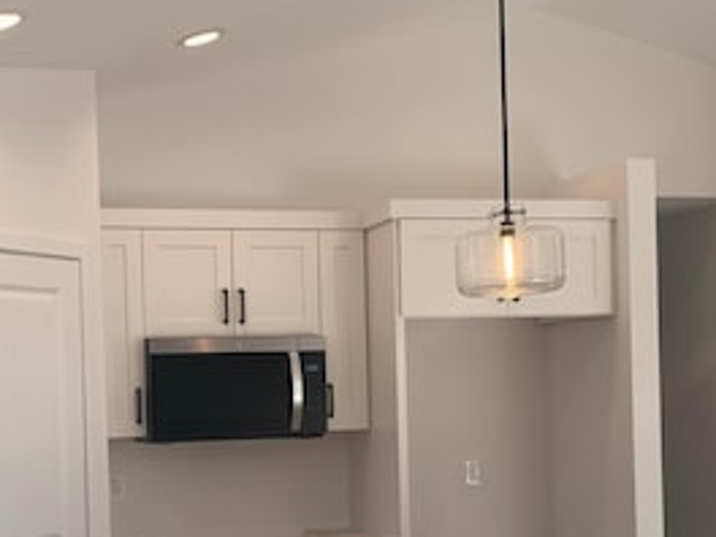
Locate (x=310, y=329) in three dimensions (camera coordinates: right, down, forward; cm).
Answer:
(-20, 25, 552)

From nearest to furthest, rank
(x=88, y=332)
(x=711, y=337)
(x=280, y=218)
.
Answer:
(x=88, y=332) < (x=280, y=218) < (x=711, y=337)

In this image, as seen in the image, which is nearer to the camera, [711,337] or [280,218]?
[280,218]

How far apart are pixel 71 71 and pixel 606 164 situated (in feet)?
8.84

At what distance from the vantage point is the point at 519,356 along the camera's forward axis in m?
6.06

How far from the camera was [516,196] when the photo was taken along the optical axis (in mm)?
6030

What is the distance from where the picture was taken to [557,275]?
3547 mm

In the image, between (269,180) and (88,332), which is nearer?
(88,332)

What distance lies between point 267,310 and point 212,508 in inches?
35.7

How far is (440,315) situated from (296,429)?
0.73 m

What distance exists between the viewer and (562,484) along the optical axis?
5.93m

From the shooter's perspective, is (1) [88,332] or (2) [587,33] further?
(2) [587,33]

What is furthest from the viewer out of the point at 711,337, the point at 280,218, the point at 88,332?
the point at 711,337

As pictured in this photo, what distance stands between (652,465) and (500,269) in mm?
2159

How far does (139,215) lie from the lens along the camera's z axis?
5278 millimetres

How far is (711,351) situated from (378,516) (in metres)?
2.08

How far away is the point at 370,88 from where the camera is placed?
599 centimetres

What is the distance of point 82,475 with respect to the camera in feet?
15.1

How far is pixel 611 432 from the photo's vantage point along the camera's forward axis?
550cm

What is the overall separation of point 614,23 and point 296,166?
1601mm

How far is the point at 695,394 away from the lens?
673cm

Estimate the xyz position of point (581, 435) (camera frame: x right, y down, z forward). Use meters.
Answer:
(0.96, 0.72, 5.76)

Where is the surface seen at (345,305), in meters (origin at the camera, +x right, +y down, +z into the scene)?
(-0.05, 0.16, 5.57)
